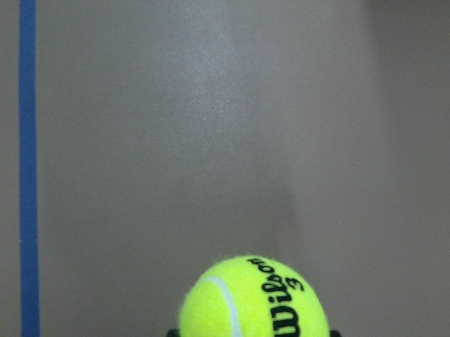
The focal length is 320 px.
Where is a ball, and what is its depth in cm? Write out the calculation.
Location: (250, 295)
Endpoints: (185, 296), (316, 296)
Size in the image = 316 - 185 = 131 px
Physical size ≈ 5.9 cm
Distance = focal length · physical size / size in the image = 320 · 5.9 / 131 = 14.4 cm
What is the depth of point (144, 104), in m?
0.214
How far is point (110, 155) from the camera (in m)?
0.206
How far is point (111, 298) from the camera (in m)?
0.192
